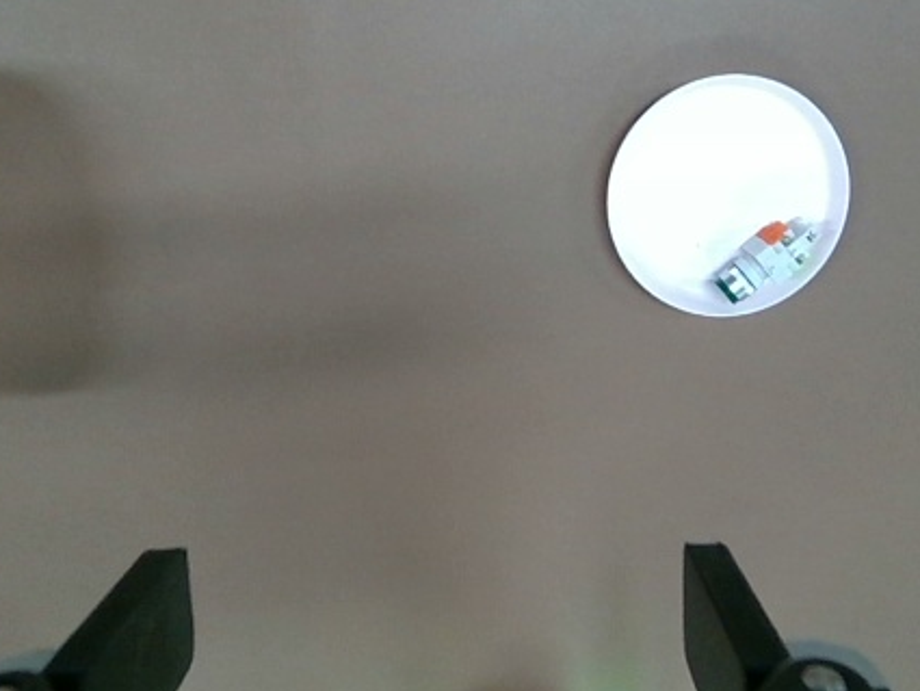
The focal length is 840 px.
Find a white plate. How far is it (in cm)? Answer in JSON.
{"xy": [734, 154], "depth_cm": 63.6}
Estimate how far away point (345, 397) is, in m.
0.675
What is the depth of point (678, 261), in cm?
65.2
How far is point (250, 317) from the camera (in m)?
0.659
